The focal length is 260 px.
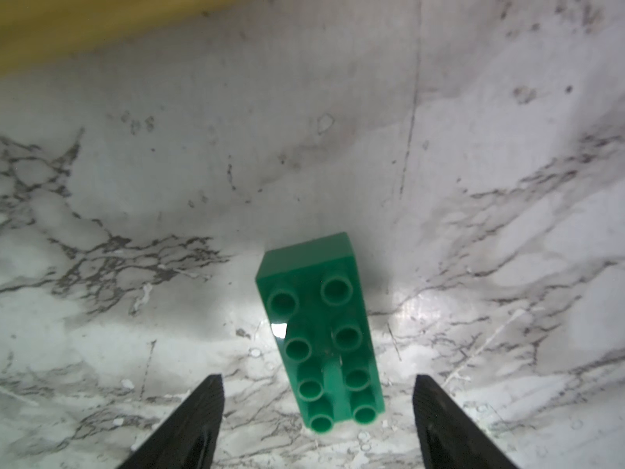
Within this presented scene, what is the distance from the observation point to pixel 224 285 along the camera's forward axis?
0.307ft

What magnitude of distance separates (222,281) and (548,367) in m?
0.14

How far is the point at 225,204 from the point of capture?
0.08 meters

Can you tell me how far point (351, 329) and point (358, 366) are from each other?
13mm

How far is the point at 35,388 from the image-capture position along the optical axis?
0.11m

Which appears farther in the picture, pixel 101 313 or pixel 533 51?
pixel 101 313

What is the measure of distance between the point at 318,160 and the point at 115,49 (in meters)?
0.06

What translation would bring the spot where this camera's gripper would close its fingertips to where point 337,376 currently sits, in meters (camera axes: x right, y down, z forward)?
(0.007, -0.009, -0.010)

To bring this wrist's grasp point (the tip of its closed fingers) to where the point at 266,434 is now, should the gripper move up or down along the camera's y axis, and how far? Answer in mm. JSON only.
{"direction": "down", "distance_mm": 34}

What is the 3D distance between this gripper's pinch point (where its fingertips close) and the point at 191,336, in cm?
5.0

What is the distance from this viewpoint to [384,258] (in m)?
0.09

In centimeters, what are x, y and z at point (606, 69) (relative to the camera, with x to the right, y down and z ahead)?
(8.2, -4.3, 7.3)

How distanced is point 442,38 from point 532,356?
0.12m

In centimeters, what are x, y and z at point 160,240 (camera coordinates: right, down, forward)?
(-5.1, 0.2, 8.8)

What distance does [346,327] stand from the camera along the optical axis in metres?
0.07

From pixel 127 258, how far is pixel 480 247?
0.399ft

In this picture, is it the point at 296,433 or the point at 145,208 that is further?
the point at 296,433

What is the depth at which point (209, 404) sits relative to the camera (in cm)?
8.2

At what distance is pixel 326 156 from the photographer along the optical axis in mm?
80

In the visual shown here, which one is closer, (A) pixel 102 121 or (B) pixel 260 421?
(A) pixel 102 121

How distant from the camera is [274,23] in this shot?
69 millimetres

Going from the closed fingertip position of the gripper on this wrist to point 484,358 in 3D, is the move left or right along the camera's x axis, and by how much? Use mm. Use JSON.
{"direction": "right", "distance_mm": 70}

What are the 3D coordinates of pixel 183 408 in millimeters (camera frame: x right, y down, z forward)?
(-37, 47, 75)

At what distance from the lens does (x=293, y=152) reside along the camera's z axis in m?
0.08

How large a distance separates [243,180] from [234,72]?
0.03 m
